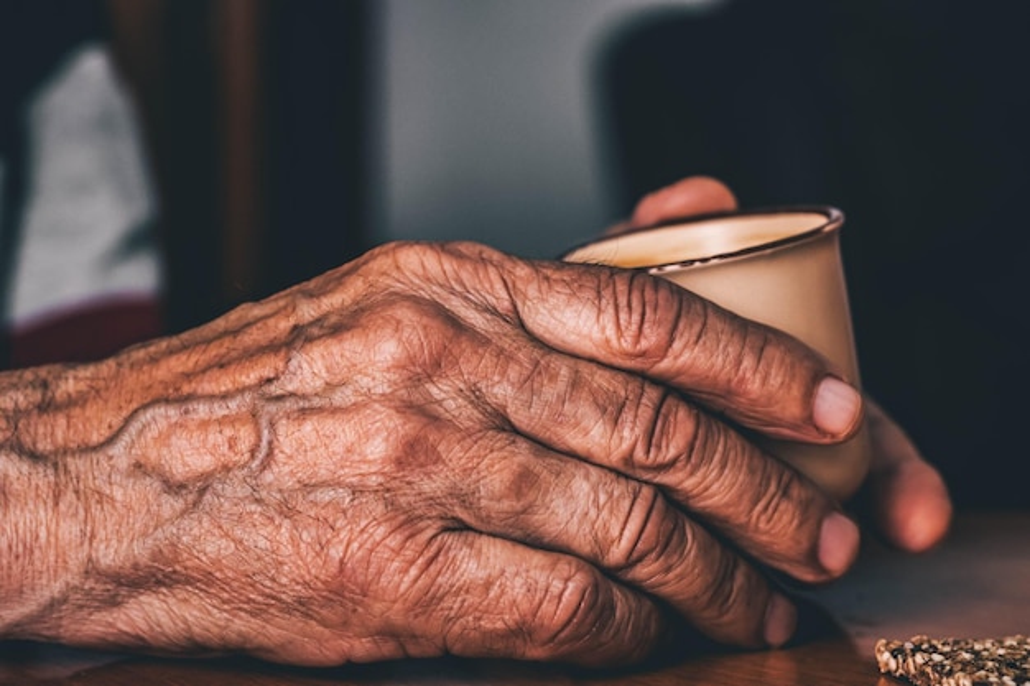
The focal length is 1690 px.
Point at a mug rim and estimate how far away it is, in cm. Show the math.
Pixel: (777, 244)
Opposite edges: (560, 257), (843, 217)
Apparent size = sqrt((843 - 560)^2 + (257 - 217)^2) = 286 px
Physical size ≈ 7.3 cm
Depth = focal length * physical size / apparent size = 1690 * 7.3 / 286 = 43.1 cm
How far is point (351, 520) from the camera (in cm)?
40.9
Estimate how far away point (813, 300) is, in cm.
41.9
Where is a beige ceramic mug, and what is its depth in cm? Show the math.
Pixel: (767, 293)
Opposite edges: (695, 217), (866, 471)
Apparent size = sqrt((866 - 695)^2 + (471 - 217)^2) = 306 px
Physical size ≈ 7.7 cm
Depth = focal length * physical size / apparent size = 1690 * 7.7 / 306 = 42.5 cm
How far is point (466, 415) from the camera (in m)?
0.414
